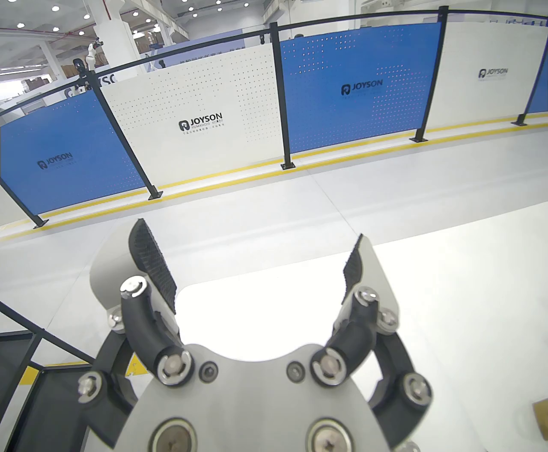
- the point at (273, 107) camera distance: 1.82 m
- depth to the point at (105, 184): 2.13 m
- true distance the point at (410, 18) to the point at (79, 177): 3.42 m
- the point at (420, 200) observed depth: 1.42 m
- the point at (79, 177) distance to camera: 2.05 m
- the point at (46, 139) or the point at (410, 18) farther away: The point at (46, 139)
